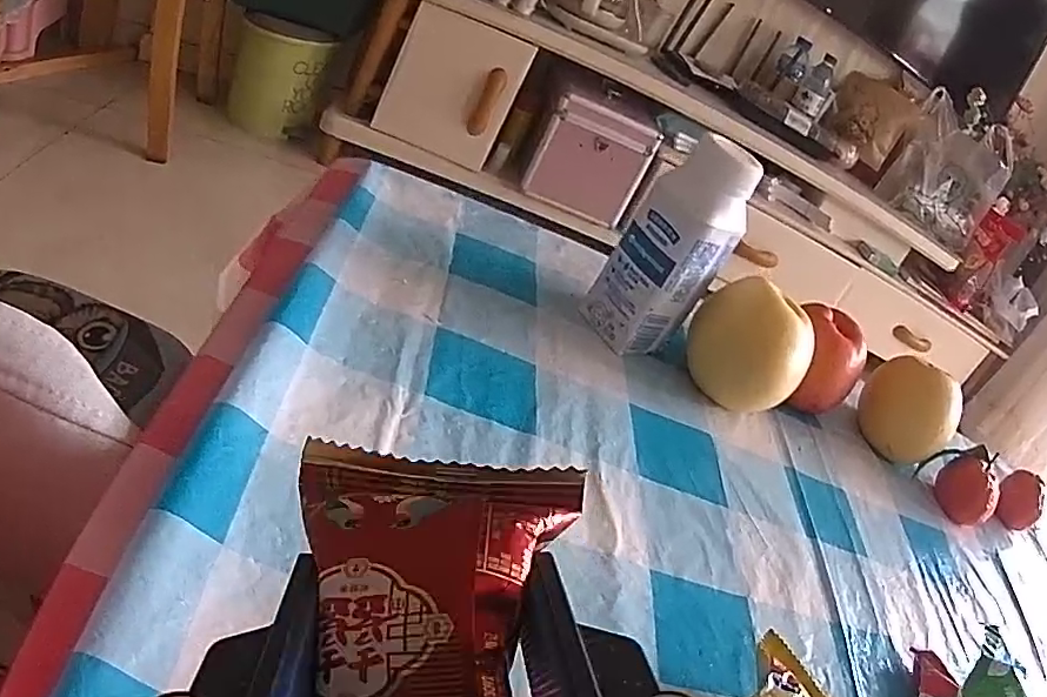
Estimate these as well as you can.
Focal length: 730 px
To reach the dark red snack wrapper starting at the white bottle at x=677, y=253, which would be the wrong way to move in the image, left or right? Right
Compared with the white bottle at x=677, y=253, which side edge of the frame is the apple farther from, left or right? Left
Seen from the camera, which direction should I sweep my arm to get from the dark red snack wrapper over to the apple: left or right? Right
